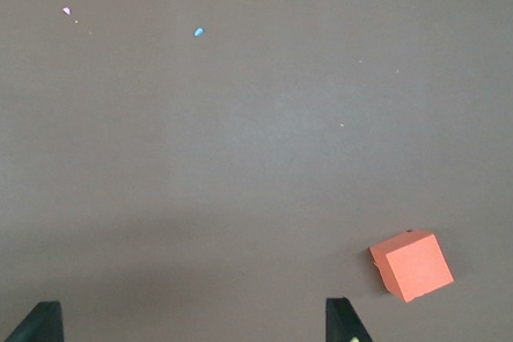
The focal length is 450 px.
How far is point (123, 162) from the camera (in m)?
0.58
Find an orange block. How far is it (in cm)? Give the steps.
Pixel: (409, 259)
Edges: (398, 234), (424, 294)
Span in the image = √((424 - 398)² + (294 - 234)²) = 65 px
Physical span ≈ 7.3 cm
Distance = focal length · physical span / span in the image = 450 · 7.3 / 65 = 50.5 cm
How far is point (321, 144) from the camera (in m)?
0.58
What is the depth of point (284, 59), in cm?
58.5
